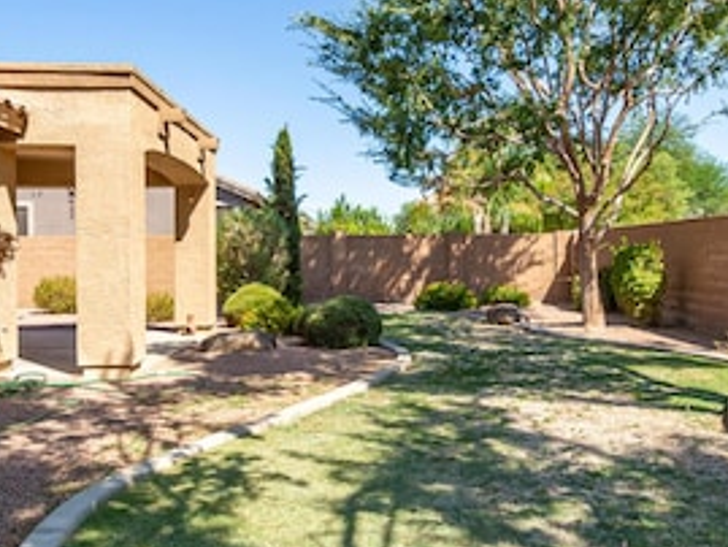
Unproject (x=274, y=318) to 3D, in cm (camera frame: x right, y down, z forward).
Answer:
(-156, 77, 1255)

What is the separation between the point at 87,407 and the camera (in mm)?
6964

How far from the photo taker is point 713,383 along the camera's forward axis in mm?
8072

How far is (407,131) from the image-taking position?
49.4 feet

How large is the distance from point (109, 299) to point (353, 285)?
1328cm

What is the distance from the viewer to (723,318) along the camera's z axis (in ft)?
41.4

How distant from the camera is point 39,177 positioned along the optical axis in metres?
12.5

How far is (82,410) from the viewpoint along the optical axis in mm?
6847

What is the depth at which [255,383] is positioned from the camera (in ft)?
27.3

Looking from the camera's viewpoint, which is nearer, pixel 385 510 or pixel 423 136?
pixel 385 510

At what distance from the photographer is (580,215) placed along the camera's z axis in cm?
1495

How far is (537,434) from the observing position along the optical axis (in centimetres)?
593

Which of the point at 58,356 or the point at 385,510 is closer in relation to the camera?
the point at 385,510

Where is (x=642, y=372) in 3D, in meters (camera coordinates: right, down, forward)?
(3.50, 1.22, 8.92)

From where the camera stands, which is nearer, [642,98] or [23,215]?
[642,98]

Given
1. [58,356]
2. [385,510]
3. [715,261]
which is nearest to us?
[385,510]

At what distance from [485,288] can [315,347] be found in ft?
34.2

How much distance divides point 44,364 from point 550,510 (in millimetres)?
7614

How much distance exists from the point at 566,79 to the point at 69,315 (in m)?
12.3

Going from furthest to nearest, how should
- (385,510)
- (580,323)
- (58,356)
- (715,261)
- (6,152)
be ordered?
(580,323) > (715,261) > (58,356) > (6,152) > (385,510)

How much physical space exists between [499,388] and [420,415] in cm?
164

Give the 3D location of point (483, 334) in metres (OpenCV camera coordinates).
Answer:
(2.29, 1.14, 13.61)

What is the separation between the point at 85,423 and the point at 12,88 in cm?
437
